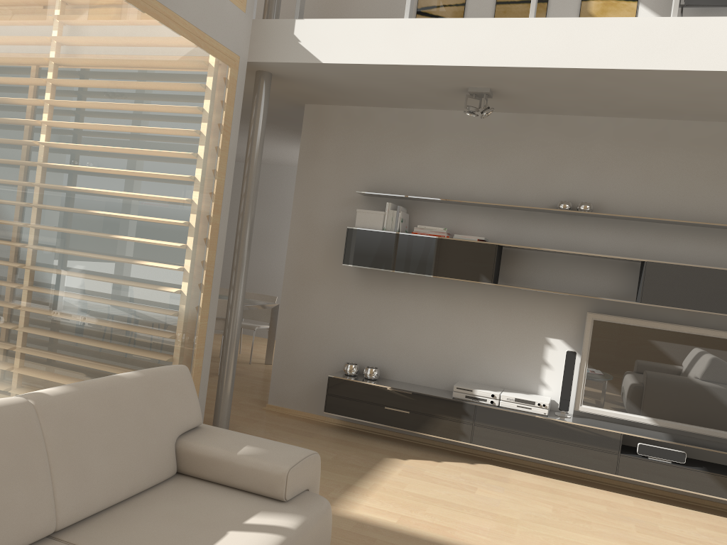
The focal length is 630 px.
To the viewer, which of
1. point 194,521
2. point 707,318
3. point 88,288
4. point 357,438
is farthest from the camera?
point 357,438

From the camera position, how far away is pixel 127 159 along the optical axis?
3.44m

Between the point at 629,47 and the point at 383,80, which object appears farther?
the point at 383,80

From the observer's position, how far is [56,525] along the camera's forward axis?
1.99 meters

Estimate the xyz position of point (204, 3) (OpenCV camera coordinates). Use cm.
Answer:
(-98, -167, 390)

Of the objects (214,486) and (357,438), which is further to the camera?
(357,438)

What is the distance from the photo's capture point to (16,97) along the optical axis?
274 cm

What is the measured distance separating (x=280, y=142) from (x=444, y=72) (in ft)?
12.9

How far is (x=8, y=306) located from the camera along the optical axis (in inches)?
112

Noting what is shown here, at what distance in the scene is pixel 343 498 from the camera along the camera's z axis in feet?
12.2

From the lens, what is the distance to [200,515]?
2274 mm

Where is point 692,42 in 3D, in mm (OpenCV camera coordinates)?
(1844, -1291, 3527)

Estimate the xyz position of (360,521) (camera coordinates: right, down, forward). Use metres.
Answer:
(-0.02, 1.36, 3.43)

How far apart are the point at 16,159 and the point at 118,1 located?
104cm

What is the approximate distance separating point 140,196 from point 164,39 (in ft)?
3.00

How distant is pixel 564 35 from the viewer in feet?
12.3

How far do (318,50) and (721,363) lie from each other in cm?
350

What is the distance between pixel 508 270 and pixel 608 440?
4.64 ft

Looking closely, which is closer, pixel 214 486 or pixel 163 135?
pixel 214 486

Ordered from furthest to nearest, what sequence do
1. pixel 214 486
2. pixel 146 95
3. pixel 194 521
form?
pixel 146 95 → pixel 214 486 → pixel 194 521

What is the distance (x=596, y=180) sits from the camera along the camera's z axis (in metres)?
4.71

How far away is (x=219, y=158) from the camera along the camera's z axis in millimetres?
4270

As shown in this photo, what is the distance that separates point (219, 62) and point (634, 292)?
131 inches
